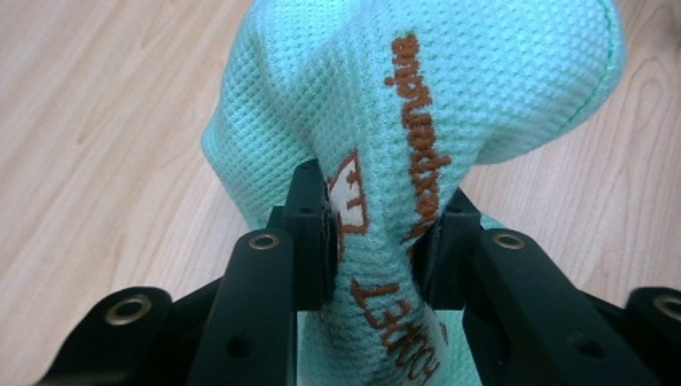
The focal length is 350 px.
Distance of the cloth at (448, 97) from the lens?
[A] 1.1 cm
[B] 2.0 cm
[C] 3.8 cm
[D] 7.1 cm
[D]
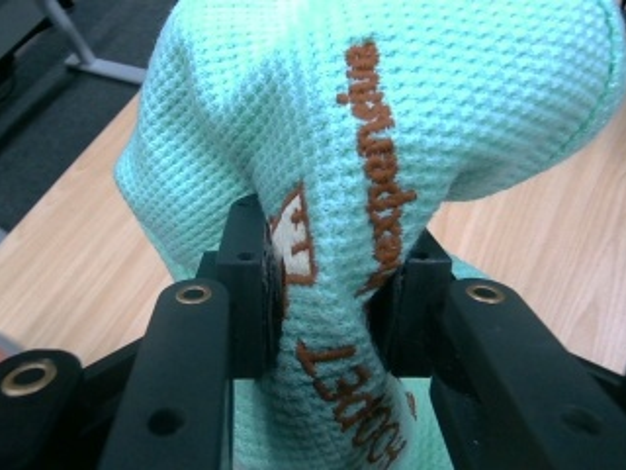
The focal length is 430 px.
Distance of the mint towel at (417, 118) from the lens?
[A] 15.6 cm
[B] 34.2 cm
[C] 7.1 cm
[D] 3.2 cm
[C]
